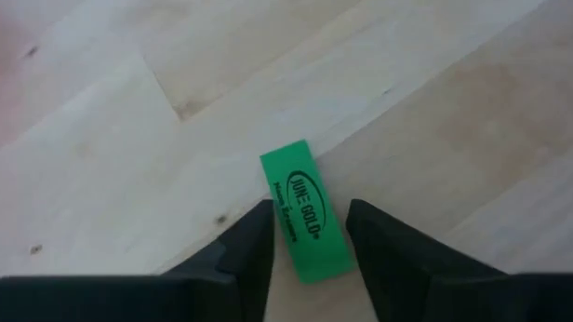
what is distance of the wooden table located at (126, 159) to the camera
12.2 cm.
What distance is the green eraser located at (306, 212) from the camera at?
Estimated at 10.0 cm.
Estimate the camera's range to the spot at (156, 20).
Its depth is about 13.5 cm.
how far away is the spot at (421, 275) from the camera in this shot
Close to 6.1 cm.
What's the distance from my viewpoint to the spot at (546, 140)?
Somewhere near 9.8 cm.
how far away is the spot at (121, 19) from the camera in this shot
13.9 cm.
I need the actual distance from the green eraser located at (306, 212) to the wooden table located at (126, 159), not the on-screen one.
Estimated: 7.7 cm.
